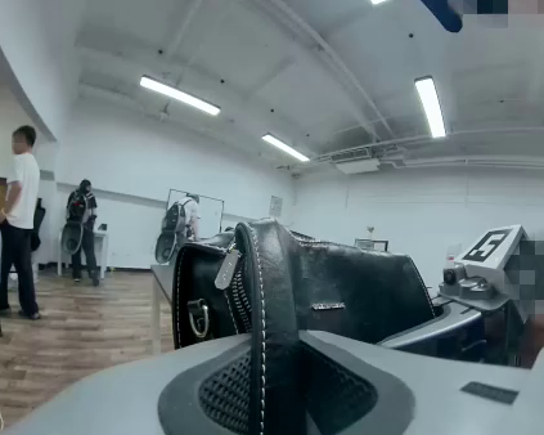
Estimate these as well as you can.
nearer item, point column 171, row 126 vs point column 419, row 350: Point column 419, row 350
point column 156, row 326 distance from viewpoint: 1.08 m
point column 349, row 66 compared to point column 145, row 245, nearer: Point column 349, row 66
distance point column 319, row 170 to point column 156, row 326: 5.23 m
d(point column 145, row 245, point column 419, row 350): 4.33 m
